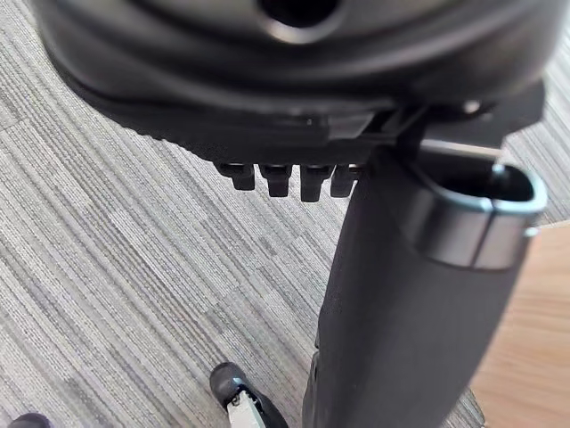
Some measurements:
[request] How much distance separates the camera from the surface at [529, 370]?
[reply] 41.3cm
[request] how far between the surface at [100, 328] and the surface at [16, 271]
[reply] 16.5cm
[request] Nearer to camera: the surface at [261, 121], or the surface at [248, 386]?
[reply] the surface at [261, 121]
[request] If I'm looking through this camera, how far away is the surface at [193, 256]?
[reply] 51.5cm
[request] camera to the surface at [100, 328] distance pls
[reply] 45.4cm
